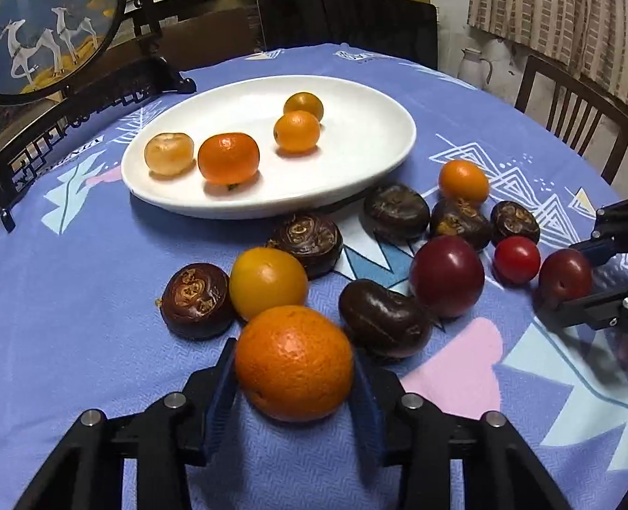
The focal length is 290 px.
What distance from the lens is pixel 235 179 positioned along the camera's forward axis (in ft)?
0.610

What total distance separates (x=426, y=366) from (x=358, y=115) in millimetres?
248

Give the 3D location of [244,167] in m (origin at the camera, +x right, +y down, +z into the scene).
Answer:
(-0.045, -0.059, 0.182)

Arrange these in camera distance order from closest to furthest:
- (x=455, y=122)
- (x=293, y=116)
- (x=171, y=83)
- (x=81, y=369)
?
(x=81, y=369) → (x=293, y=116) → (x=455, y=122) → (x=171, y=83)

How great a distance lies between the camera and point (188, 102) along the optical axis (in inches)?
10.92

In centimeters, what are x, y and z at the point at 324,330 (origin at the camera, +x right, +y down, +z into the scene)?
(0.4, 2.6, 9.8)

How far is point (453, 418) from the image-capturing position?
70mm

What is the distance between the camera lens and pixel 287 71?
435mm

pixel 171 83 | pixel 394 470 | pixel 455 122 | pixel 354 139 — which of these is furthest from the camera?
pixel 171 83

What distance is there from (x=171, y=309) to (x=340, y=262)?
0.095 m

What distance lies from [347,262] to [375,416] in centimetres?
10.2

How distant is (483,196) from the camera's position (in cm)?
18.2

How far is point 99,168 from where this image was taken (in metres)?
0.267

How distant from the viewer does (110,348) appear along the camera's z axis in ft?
0.423

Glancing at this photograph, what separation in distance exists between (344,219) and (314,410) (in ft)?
0.417

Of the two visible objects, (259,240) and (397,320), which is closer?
(397,320)

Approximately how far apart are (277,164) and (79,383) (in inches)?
8.25

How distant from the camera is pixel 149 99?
1.401ft

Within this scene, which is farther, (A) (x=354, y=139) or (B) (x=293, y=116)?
(A) (x=354, y=139)

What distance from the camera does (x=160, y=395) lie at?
0.375ft

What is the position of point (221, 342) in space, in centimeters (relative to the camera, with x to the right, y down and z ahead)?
(-4.6, 4.4, 13.4)

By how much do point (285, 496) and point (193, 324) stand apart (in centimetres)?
8.9

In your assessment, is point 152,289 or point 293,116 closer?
point 152,289
